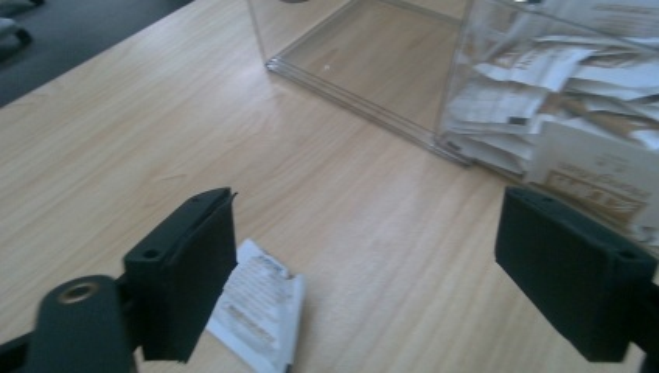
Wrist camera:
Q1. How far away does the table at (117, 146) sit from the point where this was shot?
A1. Approximately 249 mm.

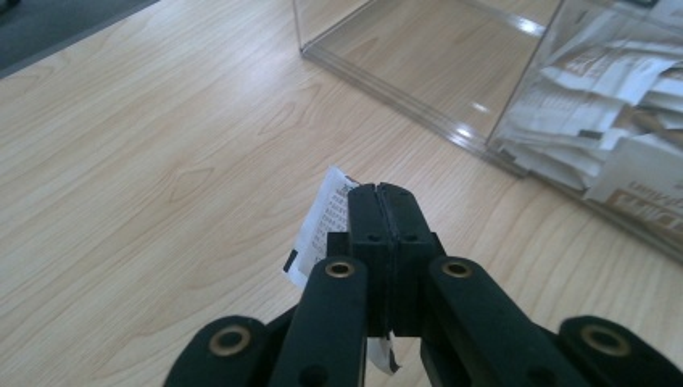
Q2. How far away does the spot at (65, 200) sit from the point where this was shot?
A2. Approximately 206 mm.

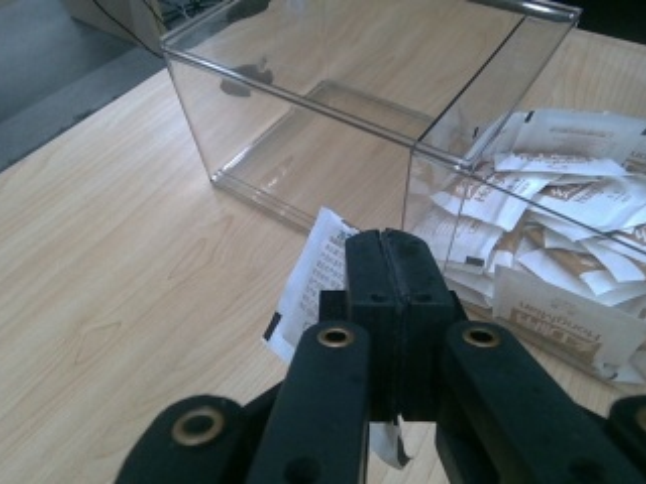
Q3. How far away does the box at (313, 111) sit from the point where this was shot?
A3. Approximately 205 mm.

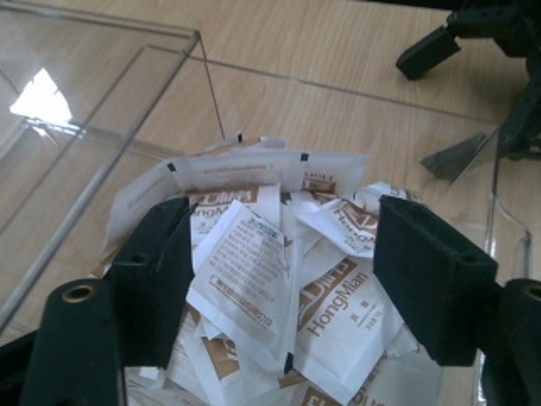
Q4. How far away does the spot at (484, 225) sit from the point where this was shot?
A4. Approximately 134 mm.

